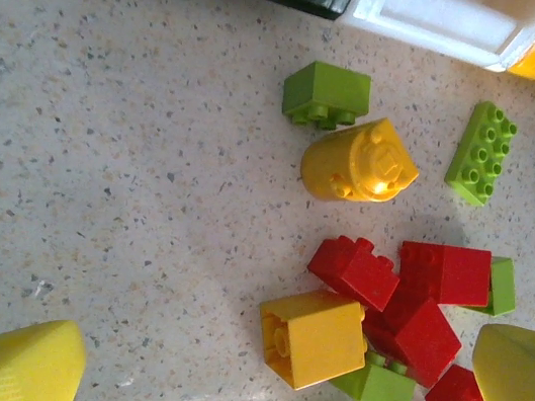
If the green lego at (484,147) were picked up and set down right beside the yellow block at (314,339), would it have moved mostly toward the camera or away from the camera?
toward the camera
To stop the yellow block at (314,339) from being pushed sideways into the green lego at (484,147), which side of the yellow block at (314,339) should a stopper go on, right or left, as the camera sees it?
right
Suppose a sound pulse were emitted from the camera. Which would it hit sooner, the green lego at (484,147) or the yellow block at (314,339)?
the yellow block
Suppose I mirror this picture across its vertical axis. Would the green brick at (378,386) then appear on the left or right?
left
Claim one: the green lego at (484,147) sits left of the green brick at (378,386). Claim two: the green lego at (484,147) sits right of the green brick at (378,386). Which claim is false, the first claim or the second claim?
the first claim
